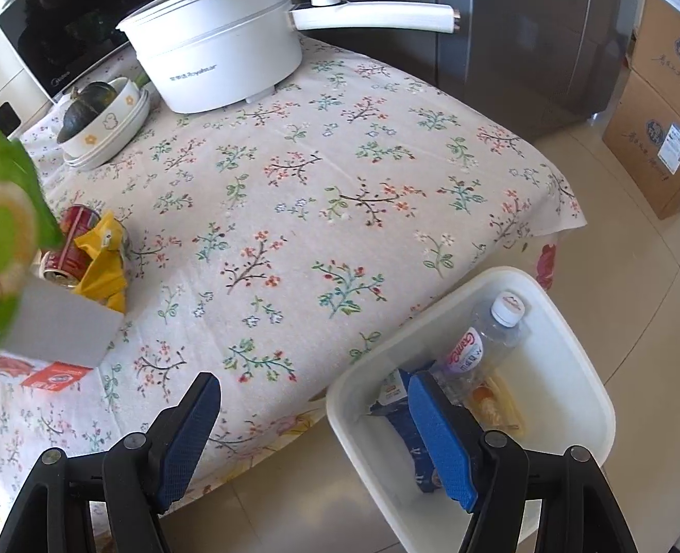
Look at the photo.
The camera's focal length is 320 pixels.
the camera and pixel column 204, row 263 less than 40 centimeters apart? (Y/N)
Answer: Y
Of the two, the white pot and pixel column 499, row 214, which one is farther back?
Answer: the white pot
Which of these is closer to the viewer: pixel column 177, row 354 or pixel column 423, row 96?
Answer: pixel column 177, row 354
